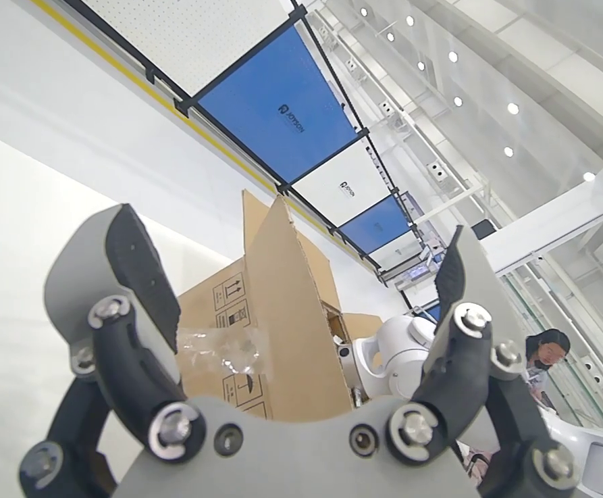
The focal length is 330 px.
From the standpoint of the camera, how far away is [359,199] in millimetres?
4192

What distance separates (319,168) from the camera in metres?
3.450

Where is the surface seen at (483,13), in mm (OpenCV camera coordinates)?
(4150, -5326, 6595)

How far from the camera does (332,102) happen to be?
2.798 m

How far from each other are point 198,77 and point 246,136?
27.46 inches

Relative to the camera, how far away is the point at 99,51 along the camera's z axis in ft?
5.709

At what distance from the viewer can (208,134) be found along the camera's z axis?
2562 millimetres

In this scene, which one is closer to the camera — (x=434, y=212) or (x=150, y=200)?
(x=150, y=200)

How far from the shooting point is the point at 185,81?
2.171m

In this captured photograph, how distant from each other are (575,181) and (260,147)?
7563 millimetres

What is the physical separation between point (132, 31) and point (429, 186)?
7.788m

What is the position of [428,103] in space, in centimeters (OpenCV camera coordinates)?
(346.9, -396.8, 839.8)

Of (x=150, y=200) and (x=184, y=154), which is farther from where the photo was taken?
(x=184, y=154)

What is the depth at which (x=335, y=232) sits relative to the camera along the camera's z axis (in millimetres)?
4684

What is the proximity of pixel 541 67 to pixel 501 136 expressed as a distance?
1983 mm

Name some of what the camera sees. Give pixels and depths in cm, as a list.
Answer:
- box (263, 328): 34.5 cm

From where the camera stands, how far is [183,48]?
1985 millimetres

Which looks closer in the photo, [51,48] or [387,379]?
[387,379]
